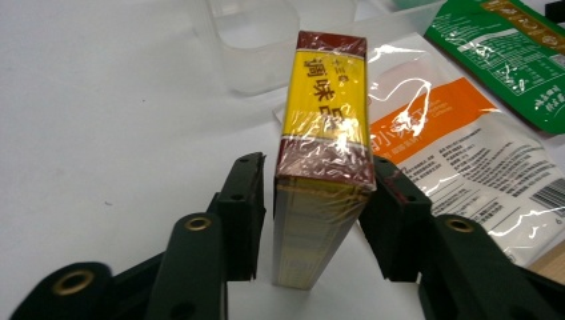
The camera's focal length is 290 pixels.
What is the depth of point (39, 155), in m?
0.203
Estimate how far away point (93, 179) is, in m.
0.196
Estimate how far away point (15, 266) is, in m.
0.164
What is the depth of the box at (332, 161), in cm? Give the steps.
Actual span ≈ 2.3 cm
Opposite edges: (277, 159), (373, 163)
Span in the image = sqrt((373 - 277)^2 + (163 - 159)^2) = 96 px
Depth = focal length * actual span / span in the image = 290 * 2.3 / 96 = 6.9 cm
